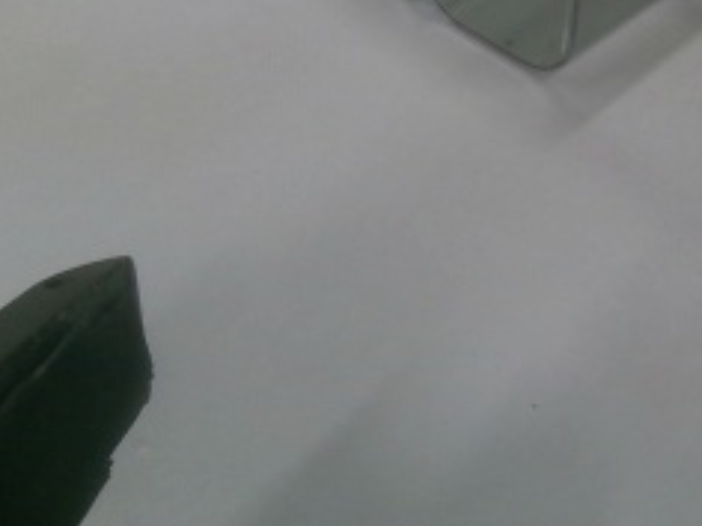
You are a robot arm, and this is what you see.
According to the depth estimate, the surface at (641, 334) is 5.4 inches from the camera.
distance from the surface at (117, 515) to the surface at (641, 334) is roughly 4.6 inches
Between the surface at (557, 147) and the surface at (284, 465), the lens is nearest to the surface at (284, 465).
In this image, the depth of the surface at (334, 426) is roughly 5.4 inches.
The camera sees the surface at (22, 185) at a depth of 7.7 inches.
